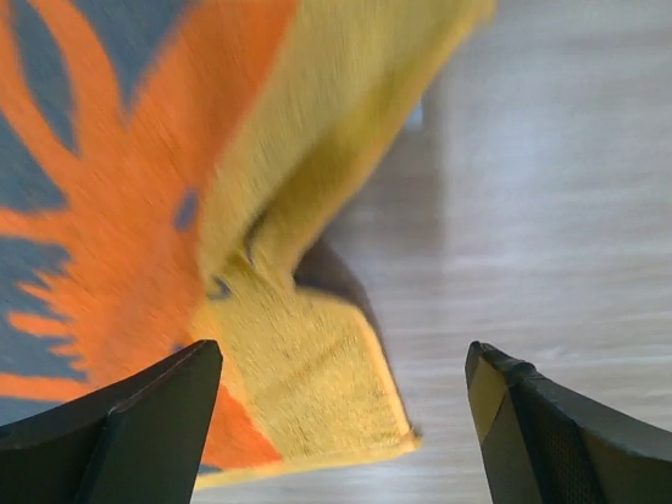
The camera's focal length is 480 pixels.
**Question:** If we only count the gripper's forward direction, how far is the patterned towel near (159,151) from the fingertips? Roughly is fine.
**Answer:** 7 cm

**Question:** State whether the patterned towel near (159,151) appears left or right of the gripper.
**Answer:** Left

